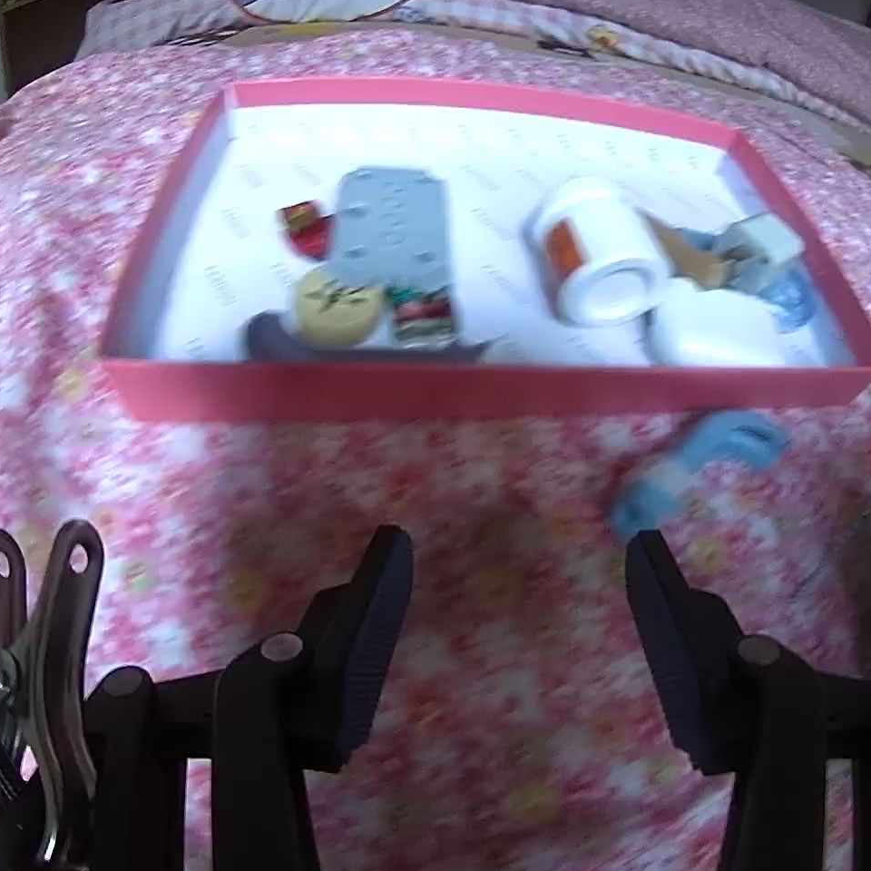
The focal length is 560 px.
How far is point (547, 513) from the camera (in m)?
0.16
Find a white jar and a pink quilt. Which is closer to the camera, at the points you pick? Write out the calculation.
White jar: at (595, 243), depth ≈ 17.7 cm
Pink quilt: at (520, 804), depth ≈ 11.2 cm
Comparison: 11.2 < 17.7
Answer: pink quilt
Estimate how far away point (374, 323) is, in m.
0.18
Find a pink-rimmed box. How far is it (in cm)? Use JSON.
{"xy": [157, 390], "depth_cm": 13.4}
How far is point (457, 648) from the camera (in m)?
0.13
